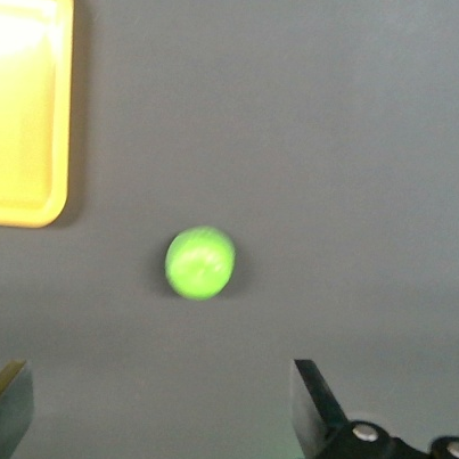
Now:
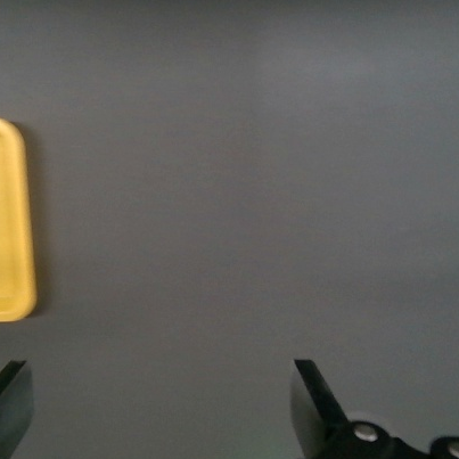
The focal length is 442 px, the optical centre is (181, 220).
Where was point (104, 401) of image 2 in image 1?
[134, 341]
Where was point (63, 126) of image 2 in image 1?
out of view
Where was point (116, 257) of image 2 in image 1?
[170, 163]
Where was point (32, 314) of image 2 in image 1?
[62, 224]
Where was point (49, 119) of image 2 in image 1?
out of view
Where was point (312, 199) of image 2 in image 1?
[413, 115]
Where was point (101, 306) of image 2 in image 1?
[145, 223]
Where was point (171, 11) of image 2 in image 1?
out of view
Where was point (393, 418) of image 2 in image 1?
out of view
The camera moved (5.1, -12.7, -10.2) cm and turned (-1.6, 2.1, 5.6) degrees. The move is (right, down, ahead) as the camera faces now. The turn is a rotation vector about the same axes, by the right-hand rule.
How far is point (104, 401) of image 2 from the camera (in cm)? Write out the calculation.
Same point in image 1: (134, 341)
Lens distortion: small
Without the rotation = (134, 341) rotated by (1.6, -2.1, -5.6) degrees = (129, 333)
Shift in y = 333 − 401 = -68 px
Pixels from centre = 333 − 220 = 113 px
Depth = (focal length × move down − pixels from centre × move ahead) ÷ shift = (442 × (-12.7) − 113 × (-10.2)) ÷ (-68) = (-5613.4 − (-1152.6)) ÷ (-68) = -4460.8 ÷ (-68) = 65.6 cm
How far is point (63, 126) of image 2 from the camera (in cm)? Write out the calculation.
Same point in image 1: out of view, so can't triangulate
Depth ≈ 56.3 cm
